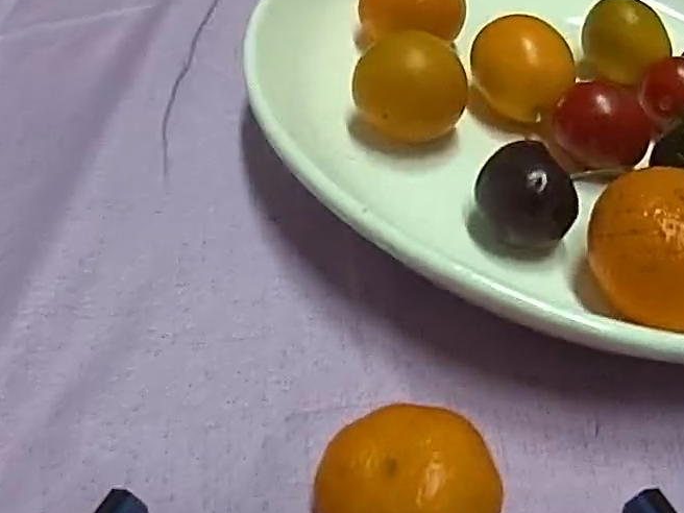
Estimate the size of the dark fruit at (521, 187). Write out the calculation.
Physical span ≈ 3.0 cm
Opposite edges: (498, 150), (555, 243)
Span in pixels = √((555 − 498)² + (243 − 150)²) = 109 px
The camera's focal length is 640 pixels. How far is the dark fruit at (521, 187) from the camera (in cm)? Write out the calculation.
Depth = focal length × physical span / span in pixels = 640 × 3.0 / 109 = 17.6 cm
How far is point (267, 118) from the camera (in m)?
0.164
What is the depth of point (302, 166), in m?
0.154
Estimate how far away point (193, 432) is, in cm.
14.9
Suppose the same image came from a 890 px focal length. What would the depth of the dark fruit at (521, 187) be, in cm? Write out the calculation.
Depth = focal length × physical span / span in pixels = 890 × 3.0 / 109 = 24.5 cm
